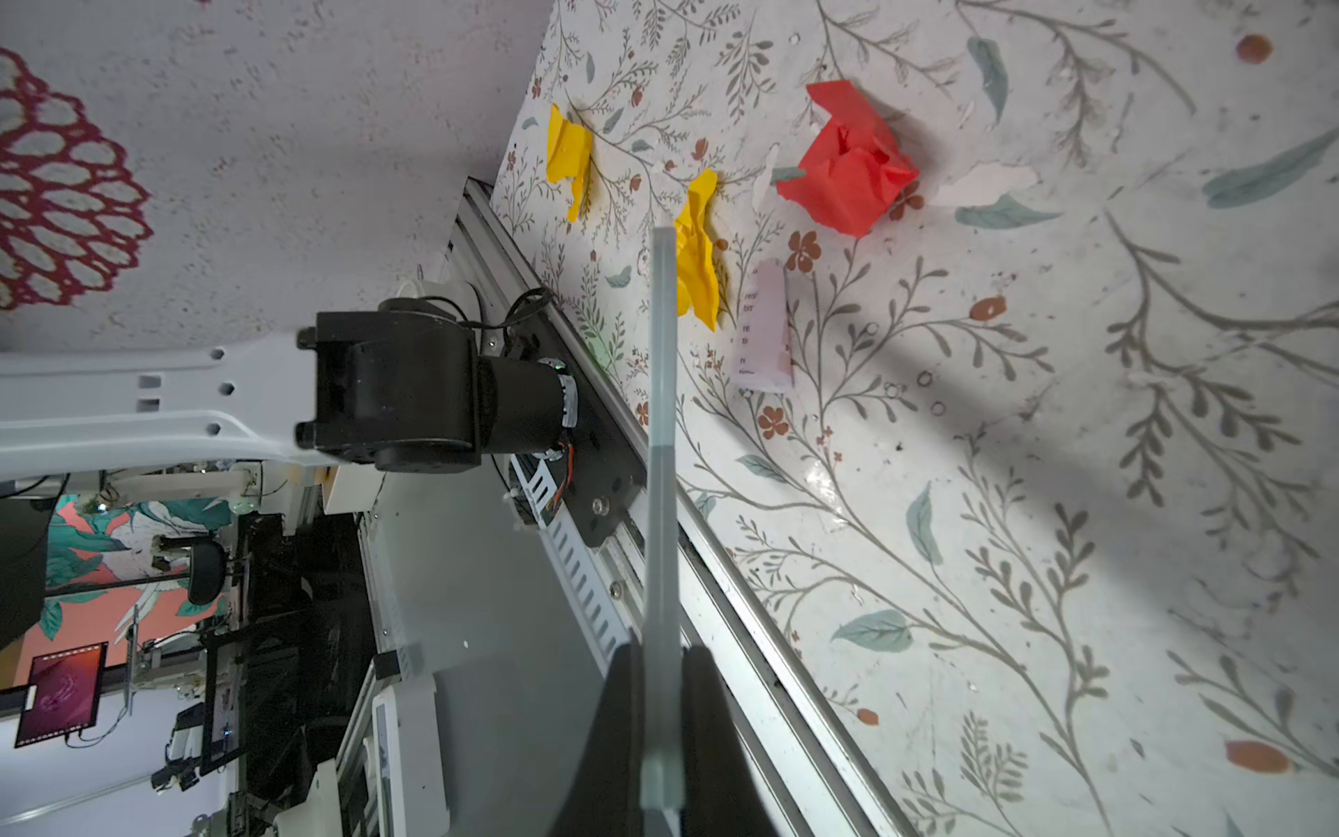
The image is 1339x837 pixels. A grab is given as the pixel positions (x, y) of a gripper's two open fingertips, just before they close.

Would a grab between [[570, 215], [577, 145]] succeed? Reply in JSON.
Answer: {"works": false, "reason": "too_narrow"}

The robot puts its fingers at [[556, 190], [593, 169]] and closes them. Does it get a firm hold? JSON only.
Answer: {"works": true}

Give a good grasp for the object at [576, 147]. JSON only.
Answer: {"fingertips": [[560, 209], [580, 93]]}

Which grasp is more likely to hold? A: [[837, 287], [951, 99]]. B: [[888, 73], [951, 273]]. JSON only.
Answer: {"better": "A", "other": "slips"}

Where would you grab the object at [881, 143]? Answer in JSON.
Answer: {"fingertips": [[789, 269], [928, 56]]}

